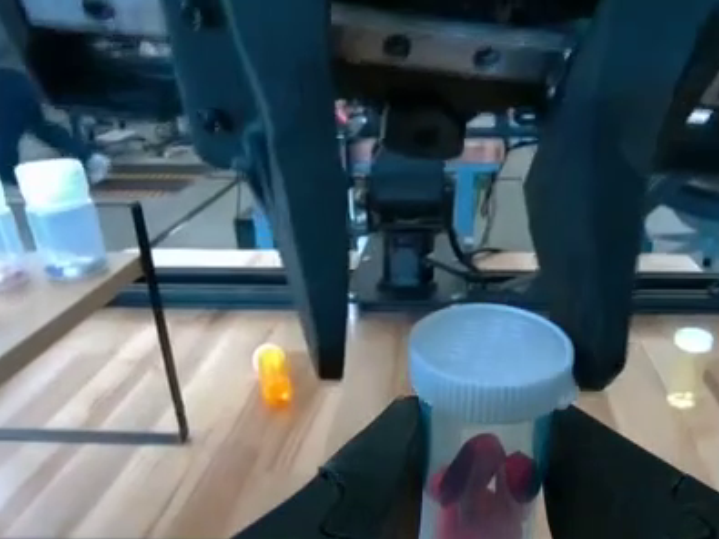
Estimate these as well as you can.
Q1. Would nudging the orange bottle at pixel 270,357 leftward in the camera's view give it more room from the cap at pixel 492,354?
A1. Yes.

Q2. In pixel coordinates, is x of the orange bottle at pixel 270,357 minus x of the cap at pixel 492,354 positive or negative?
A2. Negative.

